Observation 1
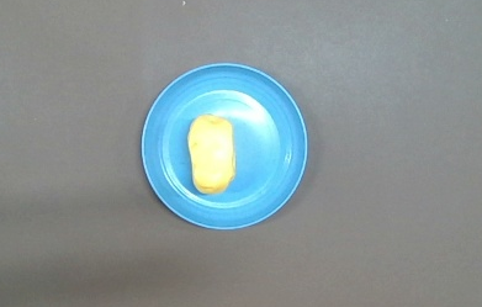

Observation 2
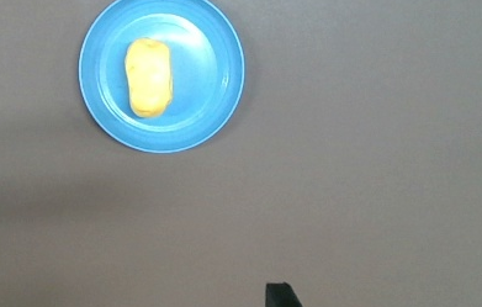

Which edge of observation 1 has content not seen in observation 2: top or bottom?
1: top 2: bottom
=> 1
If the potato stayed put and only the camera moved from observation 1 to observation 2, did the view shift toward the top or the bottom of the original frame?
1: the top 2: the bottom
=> 2
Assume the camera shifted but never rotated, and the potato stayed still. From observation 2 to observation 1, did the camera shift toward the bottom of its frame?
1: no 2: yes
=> 1
